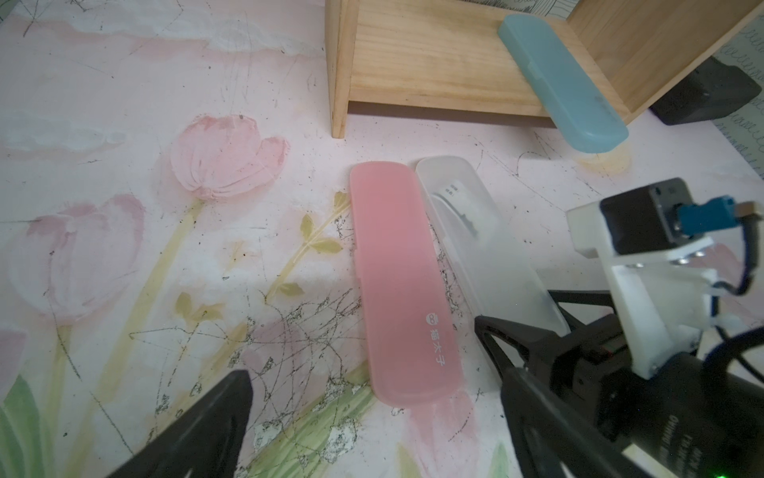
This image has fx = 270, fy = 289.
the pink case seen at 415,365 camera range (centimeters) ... 20.9
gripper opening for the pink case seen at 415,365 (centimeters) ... 7.5
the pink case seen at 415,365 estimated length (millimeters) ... 214
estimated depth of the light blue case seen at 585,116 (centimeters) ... 29.2
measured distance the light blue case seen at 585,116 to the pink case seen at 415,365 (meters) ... 0.304
